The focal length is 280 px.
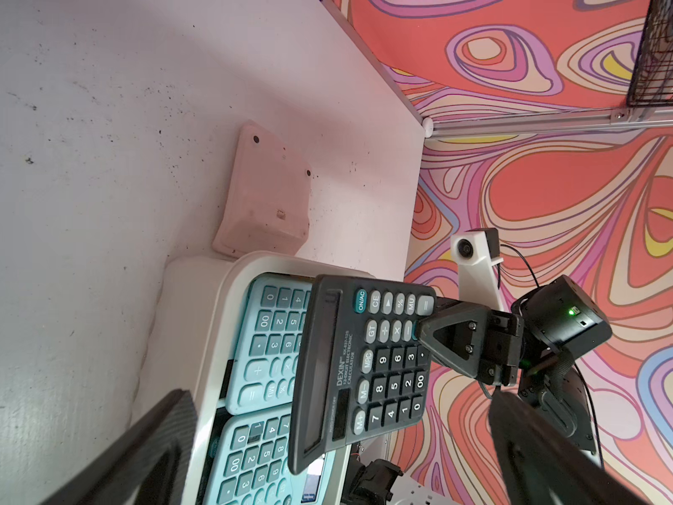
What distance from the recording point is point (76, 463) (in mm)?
264

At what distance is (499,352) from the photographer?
0.879ft

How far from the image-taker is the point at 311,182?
0.433m

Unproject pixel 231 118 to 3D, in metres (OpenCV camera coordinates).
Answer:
(-0.116, -0.140, 0.323)

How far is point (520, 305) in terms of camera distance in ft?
1.095

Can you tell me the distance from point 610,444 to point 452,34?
2.668 ft

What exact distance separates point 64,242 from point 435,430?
0.855 metres

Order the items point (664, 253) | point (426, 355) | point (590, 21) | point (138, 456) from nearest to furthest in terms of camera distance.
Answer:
point (138, 456) < point (426, 355) < point (590, 21) < point (664, 253)

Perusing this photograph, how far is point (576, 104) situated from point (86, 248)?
33.61 inches

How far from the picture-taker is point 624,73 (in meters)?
0.466

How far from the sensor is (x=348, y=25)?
0.476 meters

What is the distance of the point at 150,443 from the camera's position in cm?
7.2

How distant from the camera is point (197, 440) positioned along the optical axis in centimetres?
8.9

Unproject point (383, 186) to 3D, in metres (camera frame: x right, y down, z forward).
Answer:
(0.105, -0.136, 0.610)

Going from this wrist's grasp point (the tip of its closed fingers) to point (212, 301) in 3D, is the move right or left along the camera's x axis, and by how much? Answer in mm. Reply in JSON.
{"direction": "left", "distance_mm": 89}

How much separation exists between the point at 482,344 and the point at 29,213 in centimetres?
38.5

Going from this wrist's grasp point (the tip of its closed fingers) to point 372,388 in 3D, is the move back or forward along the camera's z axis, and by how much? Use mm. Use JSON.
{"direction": "forward", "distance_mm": 124}

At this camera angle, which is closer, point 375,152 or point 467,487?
point 375,152

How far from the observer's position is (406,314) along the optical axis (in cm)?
23.9

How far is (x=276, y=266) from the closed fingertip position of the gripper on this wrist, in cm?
13.5

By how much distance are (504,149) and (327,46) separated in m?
0.529

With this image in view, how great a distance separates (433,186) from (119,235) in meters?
0.739

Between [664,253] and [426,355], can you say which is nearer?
[426,355]

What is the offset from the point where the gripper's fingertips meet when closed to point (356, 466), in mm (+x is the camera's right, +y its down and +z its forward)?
(35, 348, 468)

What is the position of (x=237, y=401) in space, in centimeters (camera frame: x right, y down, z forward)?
(-8.6, 12.4, 26.0)

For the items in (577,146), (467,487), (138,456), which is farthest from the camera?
(467,487)

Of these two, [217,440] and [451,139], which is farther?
[451,139]
